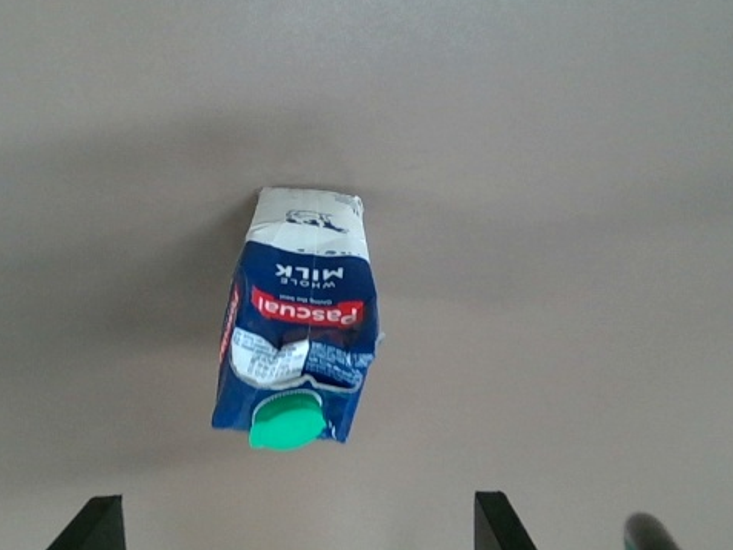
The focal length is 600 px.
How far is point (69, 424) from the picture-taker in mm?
472

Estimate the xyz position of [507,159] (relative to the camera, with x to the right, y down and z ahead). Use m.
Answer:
(0.104, -0.086, 0.447)

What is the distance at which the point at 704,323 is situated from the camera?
52.0cm

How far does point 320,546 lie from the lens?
0.550 meters

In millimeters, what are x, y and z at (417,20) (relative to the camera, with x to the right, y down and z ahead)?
(34, -172, 405)

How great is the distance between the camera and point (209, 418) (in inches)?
19.21

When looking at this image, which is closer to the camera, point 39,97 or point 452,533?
point 39,97

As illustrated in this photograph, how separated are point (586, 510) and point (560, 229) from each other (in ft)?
0.953

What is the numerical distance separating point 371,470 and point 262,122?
0.313 meters

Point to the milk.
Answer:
(295, 334)

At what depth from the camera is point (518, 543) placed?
0.120 metres

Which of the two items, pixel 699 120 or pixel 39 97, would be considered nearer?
pixel 39 97

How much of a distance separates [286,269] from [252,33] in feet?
0.598

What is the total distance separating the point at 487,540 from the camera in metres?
0.138

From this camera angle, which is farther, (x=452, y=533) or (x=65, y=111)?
(x=452, y=533)

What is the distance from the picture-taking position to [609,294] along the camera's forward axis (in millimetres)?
498

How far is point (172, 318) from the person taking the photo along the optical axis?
454 millimetres

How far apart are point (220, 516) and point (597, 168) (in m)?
0.432
